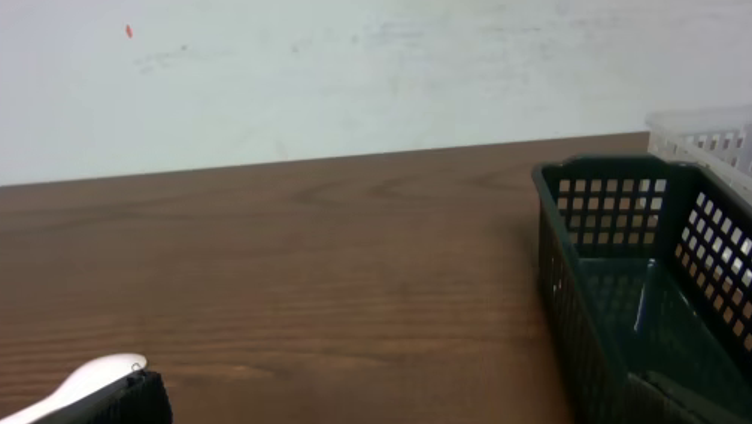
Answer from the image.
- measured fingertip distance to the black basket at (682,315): 32.6 cm
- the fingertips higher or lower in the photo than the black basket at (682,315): lower
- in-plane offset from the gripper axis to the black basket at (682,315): right: 21.0 cm, down: 13.6 cm
